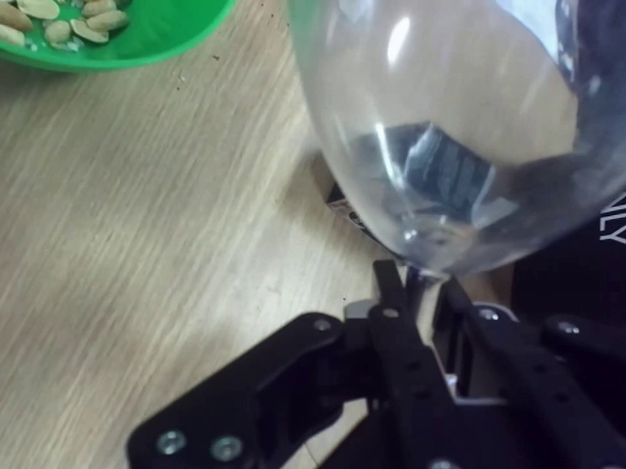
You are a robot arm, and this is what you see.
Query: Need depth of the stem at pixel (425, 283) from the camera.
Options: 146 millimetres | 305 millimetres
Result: 146 millimetres
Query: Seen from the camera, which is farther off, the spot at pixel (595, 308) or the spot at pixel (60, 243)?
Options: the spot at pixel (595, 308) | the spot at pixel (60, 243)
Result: the spot at pixel (595, 308)
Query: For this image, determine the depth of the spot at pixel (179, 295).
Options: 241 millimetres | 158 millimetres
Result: 241 millimetres
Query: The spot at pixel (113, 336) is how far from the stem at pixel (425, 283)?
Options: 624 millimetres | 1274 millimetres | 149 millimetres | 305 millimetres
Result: 149 millimetres
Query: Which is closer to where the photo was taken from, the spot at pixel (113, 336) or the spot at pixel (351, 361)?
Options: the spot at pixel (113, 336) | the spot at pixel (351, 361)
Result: the spot at pixel (351, 361)
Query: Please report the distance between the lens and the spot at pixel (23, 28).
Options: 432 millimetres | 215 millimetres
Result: 215 millimetres
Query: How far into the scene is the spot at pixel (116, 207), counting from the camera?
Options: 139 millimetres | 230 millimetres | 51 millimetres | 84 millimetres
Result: 230 millimetres
